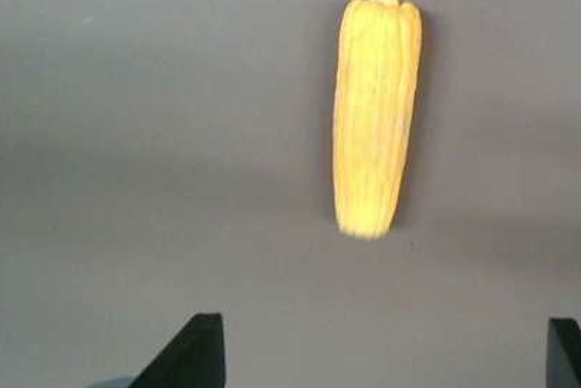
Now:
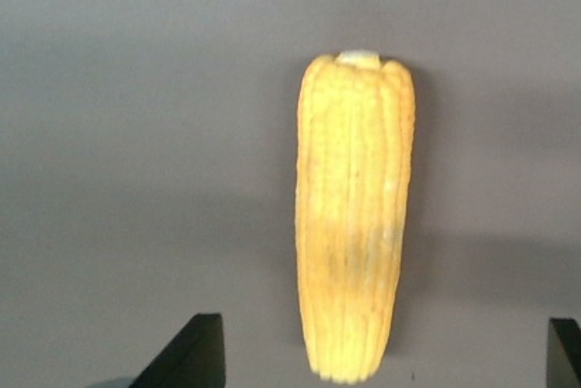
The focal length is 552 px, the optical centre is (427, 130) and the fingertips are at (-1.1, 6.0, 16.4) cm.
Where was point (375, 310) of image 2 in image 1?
[388, 182]
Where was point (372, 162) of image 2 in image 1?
[392, 70]
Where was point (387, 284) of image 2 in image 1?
[397, 164]
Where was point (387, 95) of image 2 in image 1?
[403, 24]
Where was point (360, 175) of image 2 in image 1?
[383, 78]
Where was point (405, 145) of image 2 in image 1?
[414, 60]
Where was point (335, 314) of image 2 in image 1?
[361, 180]
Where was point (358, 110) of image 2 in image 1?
[384, 32]
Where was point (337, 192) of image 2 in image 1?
[366, 91]
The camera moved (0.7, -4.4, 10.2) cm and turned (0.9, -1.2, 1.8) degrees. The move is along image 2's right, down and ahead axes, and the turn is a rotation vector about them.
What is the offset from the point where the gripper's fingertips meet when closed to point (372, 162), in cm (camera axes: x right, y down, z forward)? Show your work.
Same point in image 1: (392, 70)
Lens distortion: small
Corrected for the turn = (392, 70) rotated by (-0.9, 1.2, -1.8) degrees = (402, 80)
Disparity in y = 80 − 162 = -82 px
Pixels from centre = 80 − 130 = -50 px
Depth = (focal length × move down − pixels from centre × move ahead) ÷ disparity = (552 × (-4.4) − (-50) × 10.2) ÷ (-82) = (-2428.8 − (-510)) ÷ (-82) = -1918.8 ÷ (-82) = 23.4 cm
Right of the camera = (x − centre x) × depth ÷ focal length = (372 − 427) × 23.4 ÷ 552 = -2.3 cm
Down from the camera = (y − centre y) × depth ÷ focal length = (162 − 130) × 23.4 ÷ 552 = 1.4 cm
From the fingertips = (right, down, depth) − fingertips = (-2.3, 1.4, 23.4) − (-1.1, 6.0, 16.4) = (-1.2, -4.6, 7.0) cm
Would the fingertips close on that exact spot? no
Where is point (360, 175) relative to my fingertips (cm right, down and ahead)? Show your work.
Same point in image 1: (383, 78)
Lens distortion: small
Corrected for the turn = (383, 78) rotated by (-0.9, 1.2, -1.8) degrees = (393, 88)
Disparity in y = 88 − 175 = -87 px
Pixels from centre = 88 − 130 = -42 px
Depth = (focal length × move down − pixels from centre × move ahead) ÷ disparity = (552 × (-4.4) − (-42) × 10.2) ÷ (-87) = (-2428.8 − (-428.4)) ÷ (-87) = -2000.4 ÷ (-87) = 23.0 cm
Right of the camera = (x − centre x) × depth ÷ focal length = (360 − 427) × 23.0 ÷ 552 = -2.8 cm
Down from the camera = (y − centre y) × depth ÷ focal length = (175 − 130) × 23.0 ÷ 552 = 1.9 cm
From the fingertips = (right, down, depth) − fingertips = (-2.8, 1.9, 23.0) − (-1.1, 6.0, 16.4) = (-1.7, -4.1, 6.6) cm
Would the fingertips close on that exact spot? no
